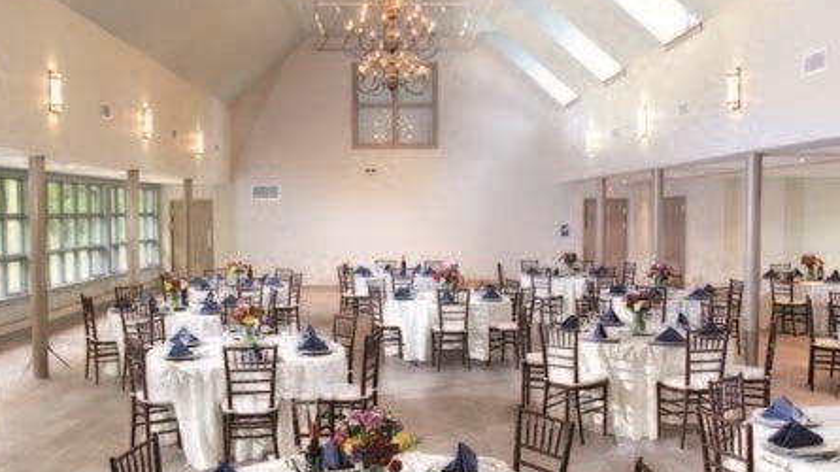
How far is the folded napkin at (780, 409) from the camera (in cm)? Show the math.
Edge pixels: (759, 416), (806, 416)
Actual size: about 25.4 cm
Size in the image = 806 - 759 = 47 px
Focal length: about 910 px
Distance from the camera = focal length * actual size / size in the image = 910 * 25.4 / 47 = 491.8 cm
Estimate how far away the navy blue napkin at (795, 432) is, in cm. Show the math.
Edge pixels: (768, 441), (821, 436)
Actual size: about 26.4 cm
Size in the image = sqrt((821 - 768)^2 + (441 - 436)^2) = 53 px
Distance from the camera = focal length * actual size / size in the image = 910 * 26.4 / 53 = 453.3 cm
